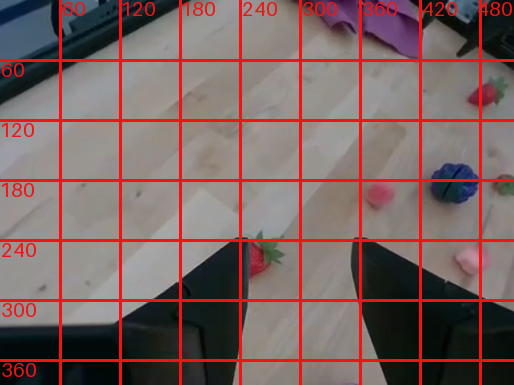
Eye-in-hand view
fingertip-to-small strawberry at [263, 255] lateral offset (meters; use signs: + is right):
-0.02
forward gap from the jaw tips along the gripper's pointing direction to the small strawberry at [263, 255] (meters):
0.17
